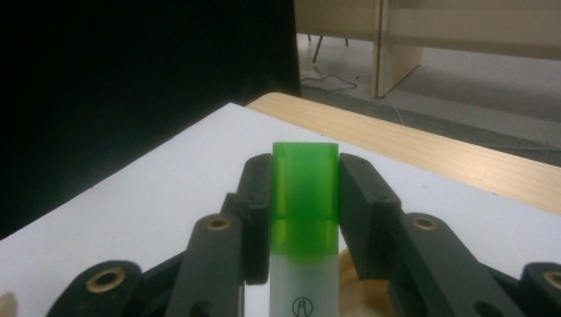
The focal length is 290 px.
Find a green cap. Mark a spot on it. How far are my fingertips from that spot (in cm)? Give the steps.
Where the fingertips would meet: at (302, 180), depth ~ 11.2 cm
Green cap: at (304, 222), depth ~ 8.9 cm
Forward = object depth - fingertip depth = 8.9 - 11.2 = -2.3 cm
Right of the fingertips ~ -0.1 cm
Down from the fingertips ~ 1.1 cm
Distance = sqrt(forward**2 + right**2 + down**2) = sqrt((-2.3)**2 + (-0.1)**2 + 1.1**2) = 2.6 cm
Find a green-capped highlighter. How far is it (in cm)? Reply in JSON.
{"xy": [304, 247], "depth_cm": 8.8}
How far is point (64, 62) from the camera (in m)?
0.708
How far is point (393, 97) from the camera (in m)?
1.681
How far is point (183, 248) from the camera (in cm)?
27.9
